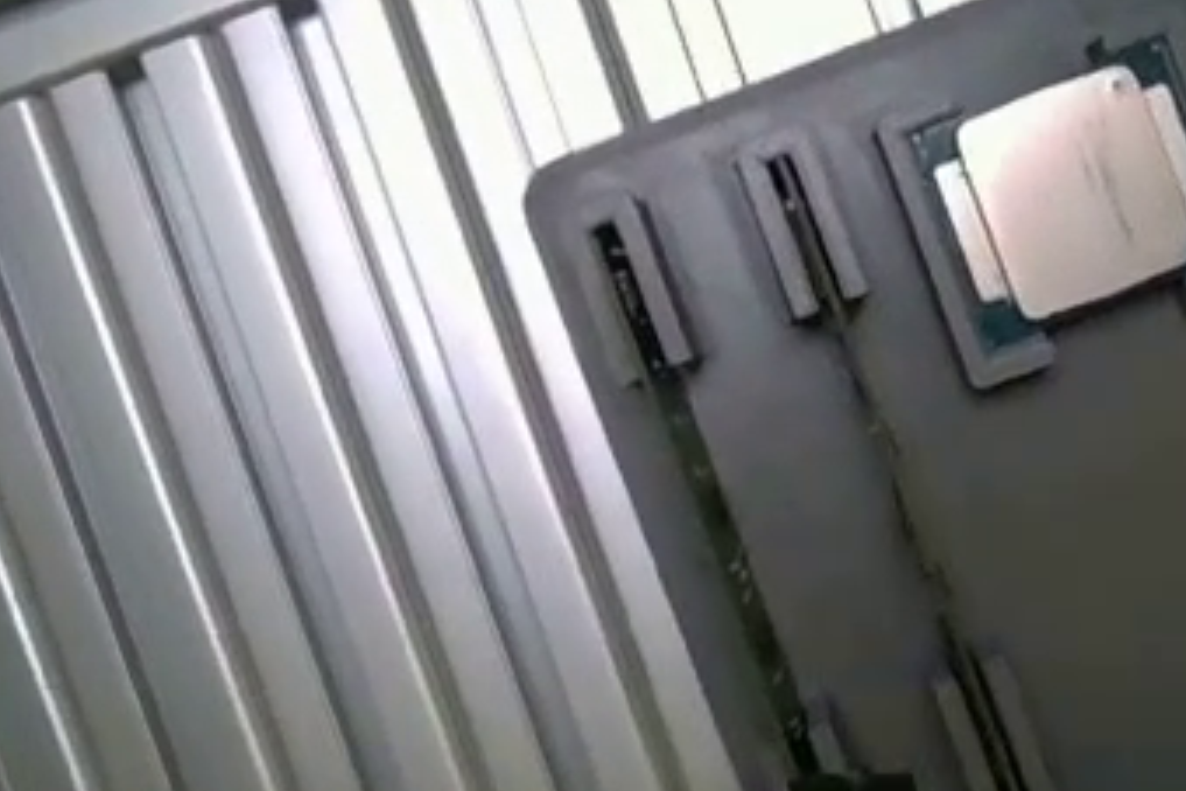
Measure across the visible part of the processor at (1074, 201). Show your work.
Physical size ≈ 4.4 cm
Edges: (1026, 91), (1117, 299)
Size in the image = sqrt((1117 - 1026)^2 + (299 - 91)^2) = 227 px
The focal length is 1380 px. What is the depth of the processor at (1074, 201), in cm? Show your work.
Distance from the camera = focal length * physical size / size in the image = 1380 * 4.4 / 227 = 26.7 cm
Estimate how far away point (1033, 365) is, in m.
0.27
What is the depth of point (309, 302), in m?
0.29
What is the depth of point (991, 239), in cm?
26.9
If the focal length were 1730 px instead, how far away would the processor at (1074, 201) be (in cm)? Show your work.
Distance from the camera = focal length * physical size / size in the image = 1730 * 4.4 / 227 = 33.5 cm
